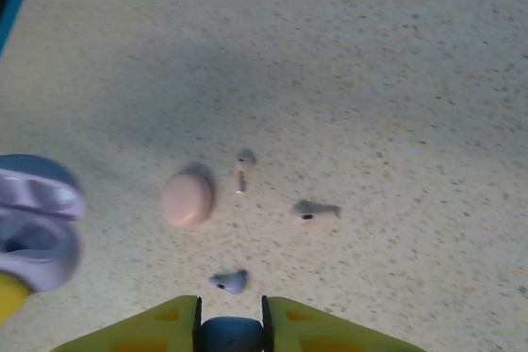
In the end effector's frame, what displacement reaches the purple earbud near <230, 343>?
Left by 1 mm, down by 0 mm and back by 8 mm
how far sideways is the closed pale pink case near <187, 198> from the tool tip
Left by 36 mm
In the direction the gripper is pointing, how far off is the closed pale pink case near <187, 198>?
204 mm
